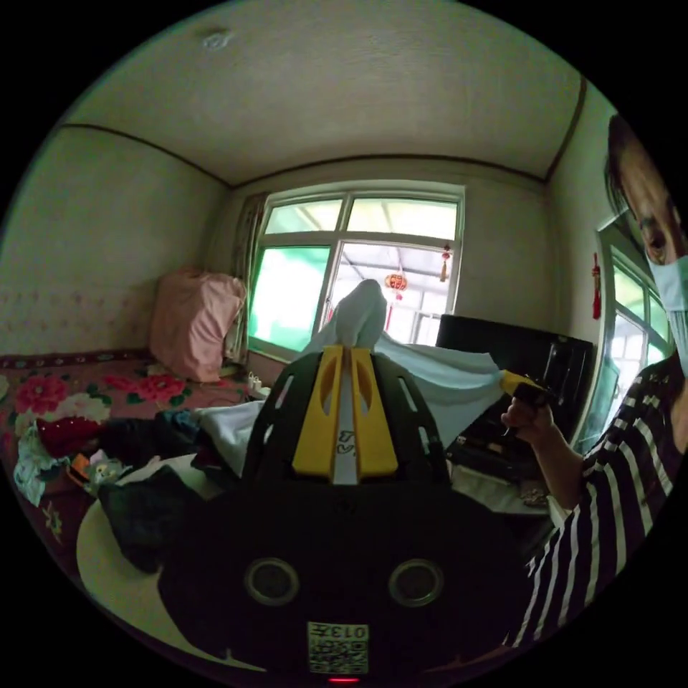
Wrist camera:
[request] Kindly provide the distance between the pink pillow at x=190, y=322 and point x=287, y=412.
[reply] approx. 5.3ft
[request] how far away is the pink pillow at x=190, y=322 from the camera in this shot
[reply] approx. 4.0ft
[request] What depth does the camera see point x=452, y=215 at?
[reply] approx. 3.9ft
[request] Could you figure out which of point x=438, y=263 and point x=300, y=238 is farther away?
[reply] point x=300, y=238
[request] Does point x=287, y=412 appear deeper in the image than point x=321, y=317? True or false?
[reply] false
